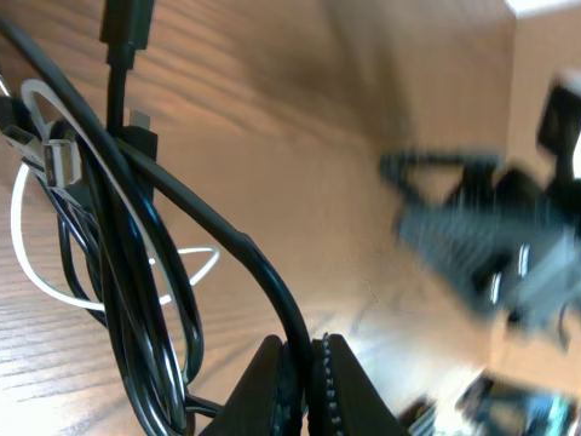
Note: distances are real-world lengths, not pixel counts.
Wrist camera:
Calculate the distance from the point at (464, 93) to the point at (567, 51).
~320 millimeters
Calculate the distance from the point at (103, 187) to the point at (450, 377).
~779 millimeters
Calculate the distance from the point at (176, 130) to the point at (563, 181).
~247 millimeters
